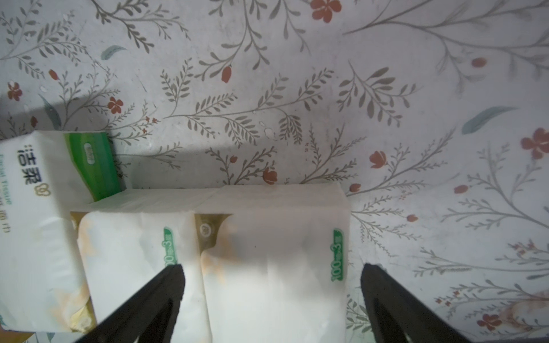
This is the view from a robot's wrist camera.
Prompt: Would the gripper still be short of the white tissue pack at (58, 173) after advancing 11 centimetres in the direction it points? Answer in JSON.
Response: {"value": false}

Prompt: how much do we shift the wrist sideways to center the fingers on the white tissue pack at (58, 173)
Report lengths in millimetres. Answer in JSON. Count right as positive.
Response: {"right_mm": -148}

